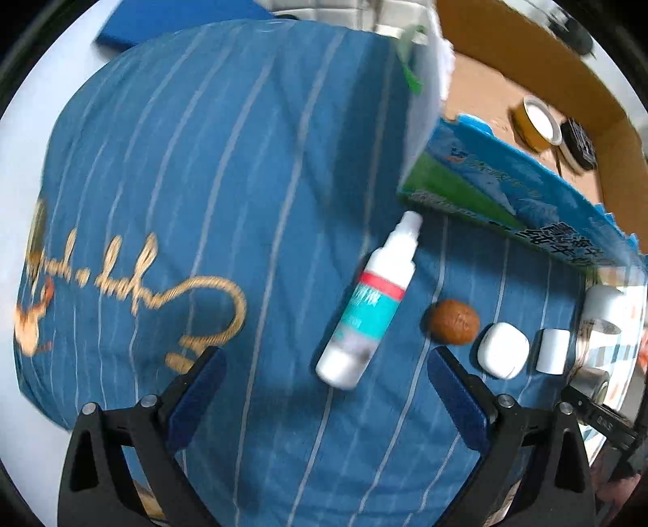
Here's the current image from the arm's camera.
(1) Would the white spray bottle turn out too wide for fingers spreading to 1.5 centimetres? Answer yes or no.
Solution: yes
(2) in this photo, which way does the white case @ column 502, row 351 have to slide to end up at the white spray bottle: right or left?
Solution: left
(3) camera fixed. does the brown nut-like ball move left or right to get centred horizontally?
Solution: left
